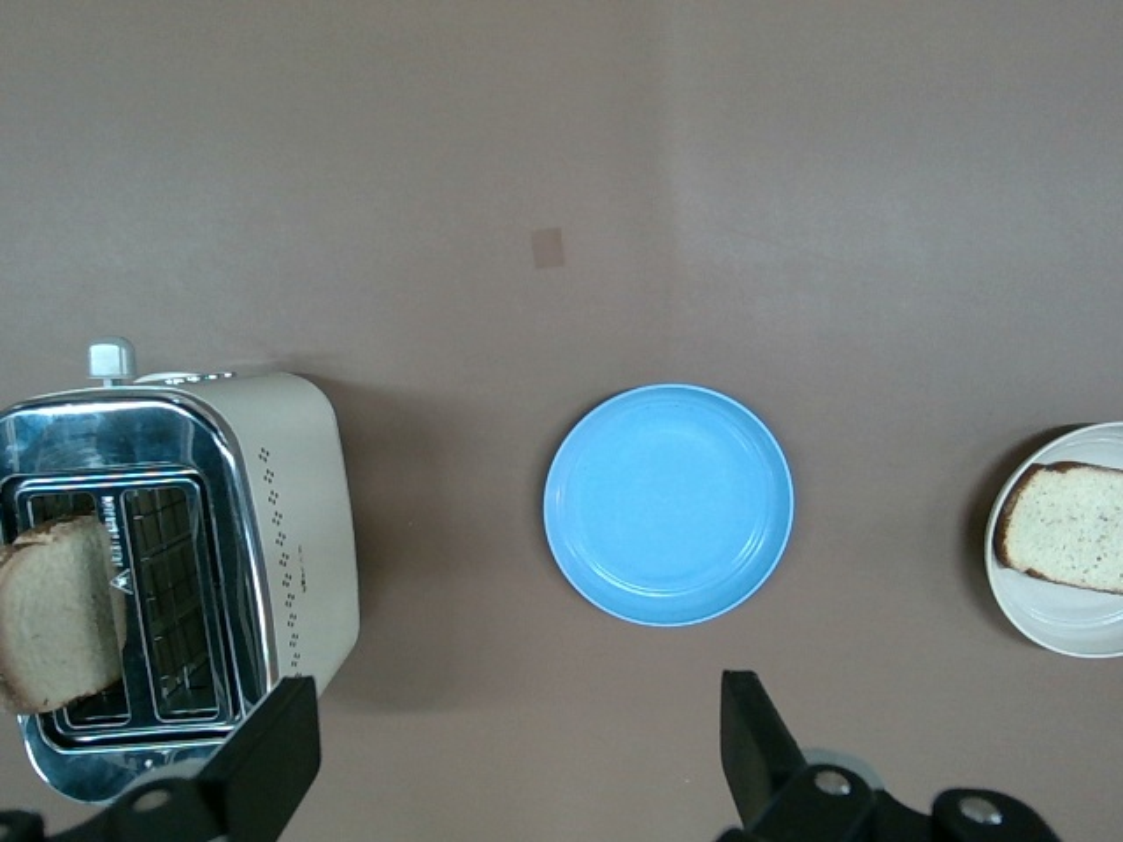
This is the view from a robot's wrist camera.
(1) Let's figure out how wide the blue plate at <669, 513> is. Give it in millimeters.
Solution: My estimate is 200 mm.
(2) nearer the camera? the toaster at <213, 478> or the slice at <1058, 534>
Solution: Should be the toaster.
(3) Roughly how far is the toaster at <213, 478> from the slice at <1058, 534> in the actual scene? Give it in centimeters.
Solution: Somewhere around 62.8 cm.
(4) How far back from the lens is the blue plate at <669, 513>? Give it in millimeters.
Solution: Estimated at 559 mm.
